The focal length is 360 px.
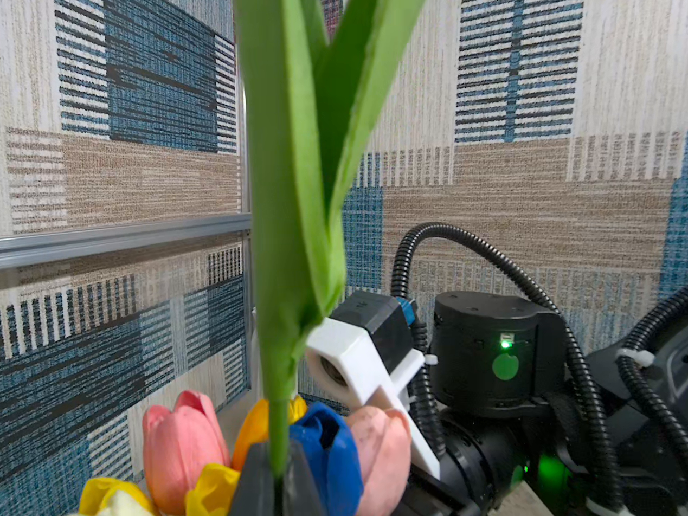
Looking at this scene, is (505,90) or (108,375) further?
(505,90)

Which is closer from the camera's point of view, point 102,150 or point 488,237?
point 102,150

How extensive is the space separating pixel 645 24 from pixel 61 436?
956mm

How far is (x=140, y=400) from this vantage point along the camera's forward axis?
562 millimetres

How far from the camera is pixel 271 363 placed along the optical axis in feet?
0.249

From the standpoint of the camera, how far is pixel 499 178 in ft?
2.193

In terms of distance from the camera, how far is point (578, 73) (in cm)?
61.5

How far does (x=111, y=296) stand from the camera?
19.64 inches

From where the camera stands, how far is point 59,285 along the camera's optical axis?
42.0 centimetres

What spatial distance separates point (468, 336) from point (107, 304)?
1.634 ft

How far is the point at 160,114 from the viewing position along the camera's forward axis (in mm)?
553

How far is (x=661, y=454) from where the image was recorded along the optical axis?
245 mm

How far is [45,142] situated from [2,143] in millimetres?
48

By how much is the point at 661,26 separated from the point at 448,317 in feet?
1.925

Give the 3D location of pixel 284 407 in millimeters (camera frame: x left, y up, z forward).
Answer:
(14, -30, 78)

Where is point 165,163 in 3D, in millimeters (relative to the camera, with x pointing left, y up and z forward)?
(305, 151, 573)

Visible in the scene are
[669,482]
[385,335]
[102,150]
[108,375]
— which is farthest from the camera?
[108,375]

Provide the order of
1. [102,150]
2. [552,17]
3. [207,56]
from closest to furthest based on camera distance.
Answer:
[102,150]
[552,17]
[207,56]

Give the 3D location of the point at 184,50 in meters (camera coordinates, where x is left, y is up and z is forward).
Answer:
(0.280, 0.341, 0.593)

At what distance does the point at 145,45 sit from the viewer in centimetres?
51.2

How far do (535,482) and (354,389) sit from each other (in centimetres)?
17.1

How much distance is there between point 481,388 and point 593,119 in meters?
0.542

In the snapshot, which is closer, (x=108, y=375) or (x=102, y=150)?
(x=102, y=150)
